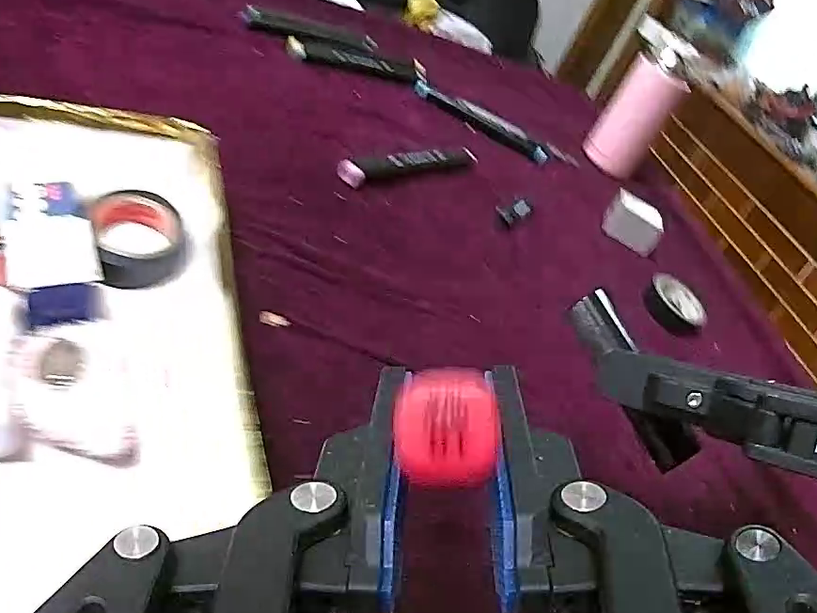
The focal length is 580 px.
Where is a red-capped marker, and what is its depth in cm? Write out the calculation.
Position in the image: (445, 420)
Endpoints: (393, 427), (499, 427)
Span in the image = 499 - 393 = 106 px
Physical span ≈ 1.8 cm
Depth = focal length · physical span / span in the image = 580 · 1.8 / 106 = 9.8 cm
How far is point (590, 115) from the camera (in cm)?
81.8
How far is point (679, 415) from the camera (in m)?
0.152
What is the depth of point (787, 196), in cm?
103.0
